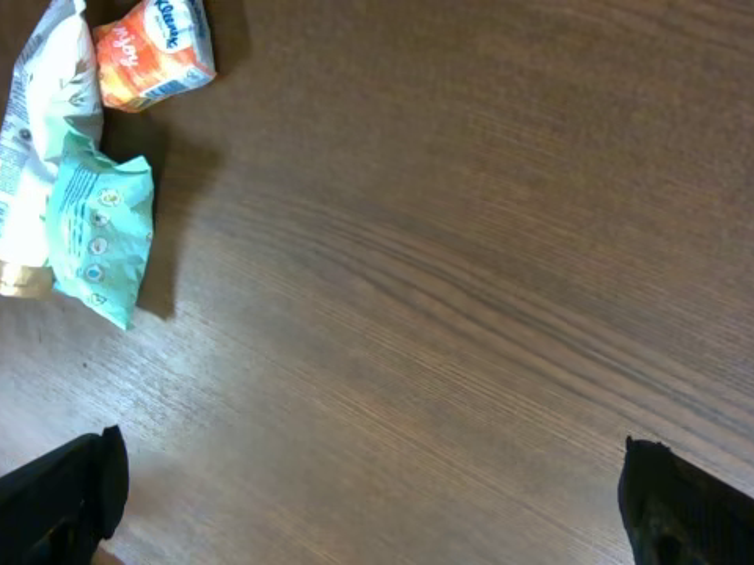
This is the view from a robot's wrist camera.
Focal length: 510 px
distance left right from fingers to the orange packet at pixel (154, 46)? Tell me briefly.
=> Roughly 123 mm to the left for the orange packet at pixel (154, 46).
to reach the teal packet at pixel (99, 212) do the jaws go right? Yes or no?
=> No
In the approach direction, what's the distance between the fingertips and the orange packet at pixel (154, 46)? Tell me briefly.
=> The orange packet at pixel (154, 46) is 255 mm ahead.
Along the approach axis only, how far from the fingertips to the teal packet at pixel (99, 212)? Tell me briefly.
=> Still 227 mm.
